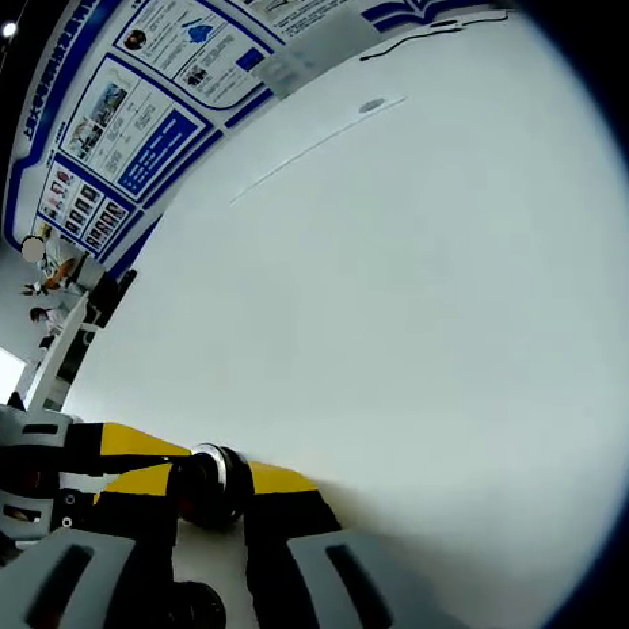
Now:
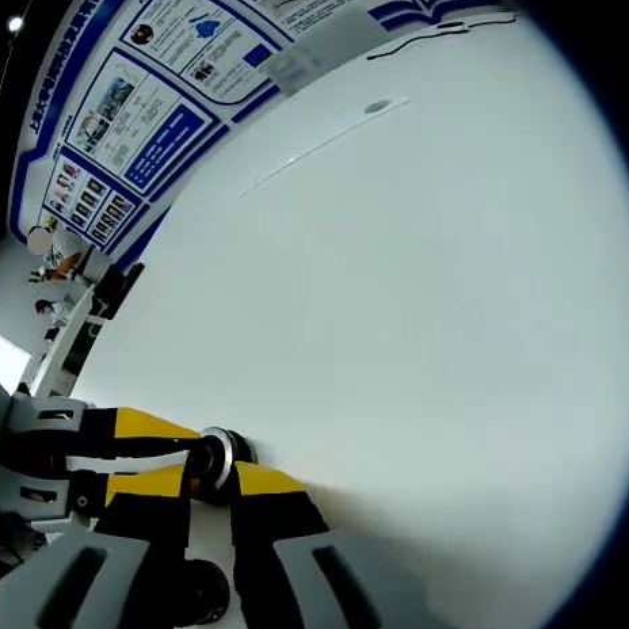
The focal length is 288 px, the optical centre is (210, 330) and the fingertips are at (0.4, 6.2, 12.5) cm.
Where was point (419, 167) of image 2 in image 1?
[416, 165]
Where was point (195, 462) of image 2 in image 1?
[184, 471]
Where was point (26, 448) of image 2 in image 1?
[10, 463]
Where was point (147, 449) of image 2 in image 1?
[134, 467]
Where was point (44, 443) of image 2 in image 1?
[28, 459]
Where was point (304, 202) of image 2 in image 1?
[298, 205]
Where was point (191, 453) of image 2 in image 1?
[178, 465]
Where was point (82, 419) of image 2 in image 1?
[66, 434]
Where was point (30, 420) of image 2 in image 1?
[14, 435]
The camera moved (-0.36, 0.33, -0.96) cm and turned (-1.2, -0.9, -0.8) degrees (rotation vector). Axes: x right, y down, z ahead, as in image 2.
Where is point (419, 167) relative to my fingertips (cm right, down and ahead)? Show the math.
Same point in image 1: (416, 165)
Lens distortion: too large to triangulate
Estimated depth ≈ 14.2 cm
Right of the camera ≈ 15.3 cm
Down from the camera ≈ -11.9 cm
From the fingertips = (right, down, depth) - fingertips = (15.3, -11.9, 14.2) - (0.4, 6.2, 12.5) = (14.9, -18.1, 1.7) cm
Between the fingers? no
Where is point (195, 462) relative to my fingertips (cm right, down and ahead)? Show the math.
Same point in image 1: (184, 471)
Lens distortion: too large to triangulate
Estimated depth ≈ 13.5 cm
Right of the camera ≈ -0.7 cm
Down from the camera ≈ 6.7 cm
From the fingertips = (right, down, depth) - fingertips = (-0.7, 6.7, 13.5) - (0.4, 6.2, 12.5) = (-1.1, 0.5, 1.0) cm
Between the fingers? maybe
